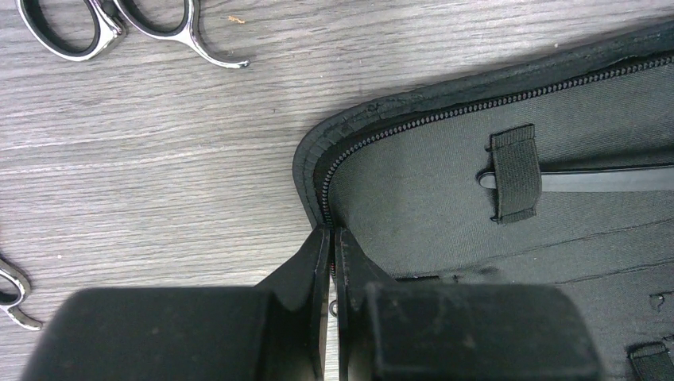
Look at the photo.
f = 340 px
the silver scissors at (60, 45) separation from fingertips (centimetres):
11.7
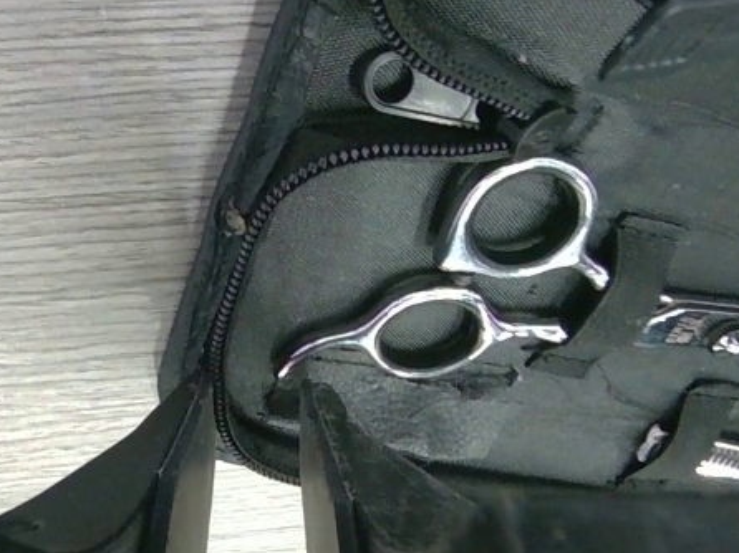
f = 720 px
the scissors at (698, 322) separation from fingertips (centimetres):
10.0
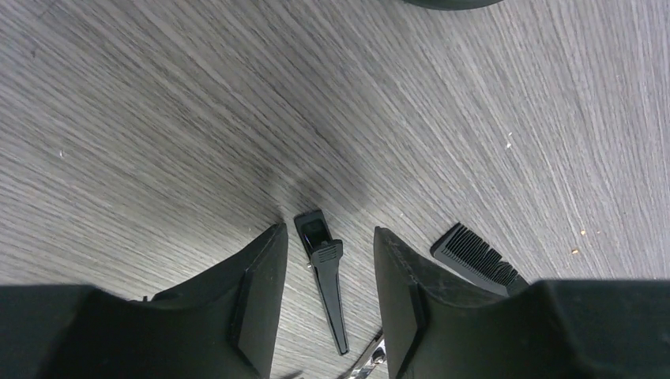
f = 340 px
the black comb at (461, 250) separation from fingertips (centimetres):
9.4
